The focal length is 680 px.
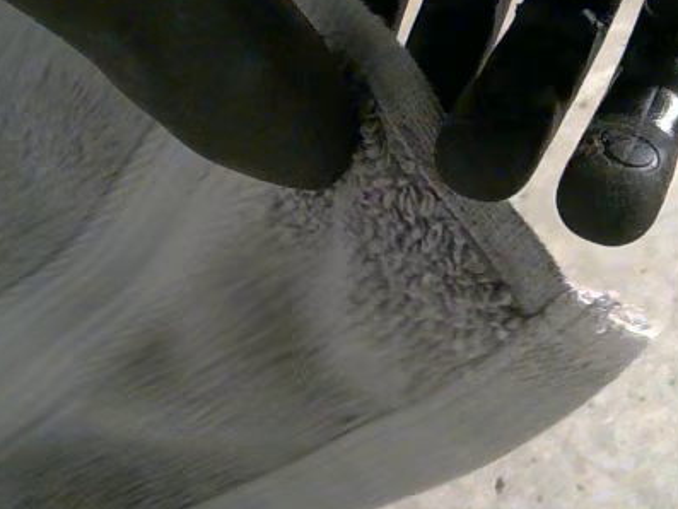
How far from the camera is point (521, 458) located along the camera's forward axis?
533 millimetres

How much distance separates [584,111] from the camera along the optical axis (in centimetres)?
65.0

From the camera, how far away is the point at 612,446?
53.6cm

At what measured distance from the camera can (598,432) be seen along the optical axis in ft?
1.772

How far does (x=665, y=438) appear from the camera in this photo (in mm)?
539

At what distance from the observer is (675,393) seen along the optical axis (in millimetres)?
552

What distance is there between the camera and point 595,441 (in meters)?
0.537
